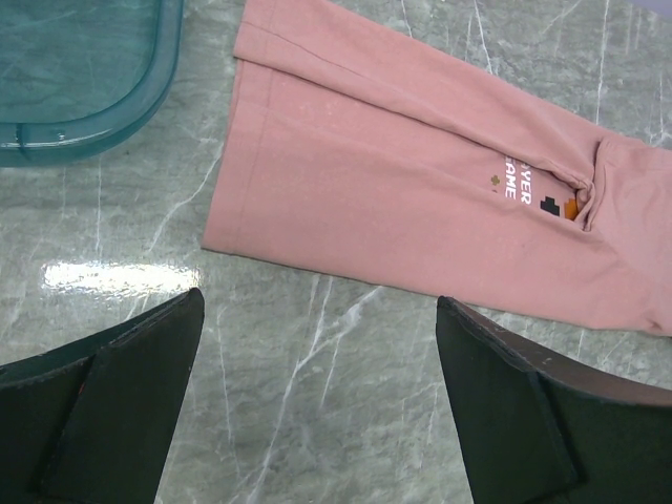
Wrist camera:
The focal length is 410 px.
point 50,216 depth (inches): 11.3
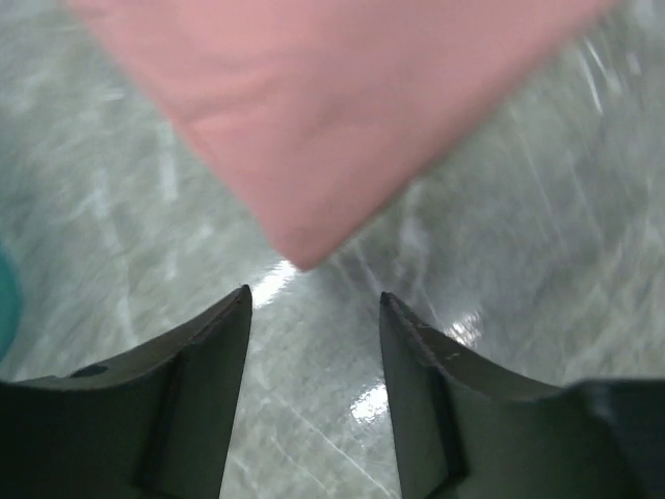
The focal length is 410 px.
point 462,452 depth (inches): 2.3
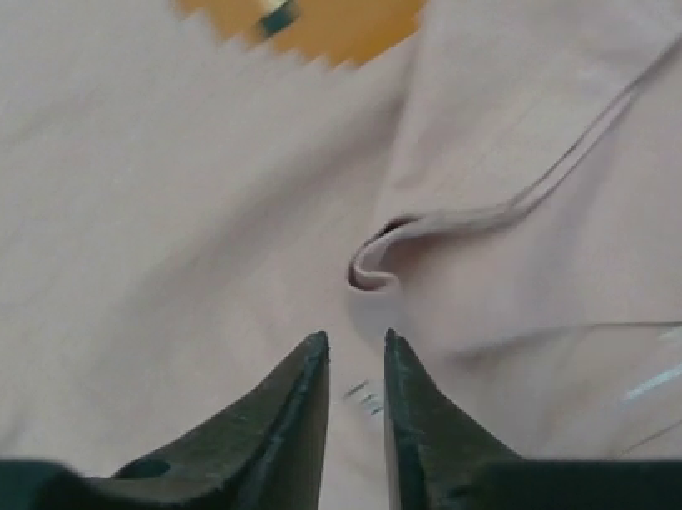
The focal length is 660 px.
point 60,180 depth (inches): 9.1
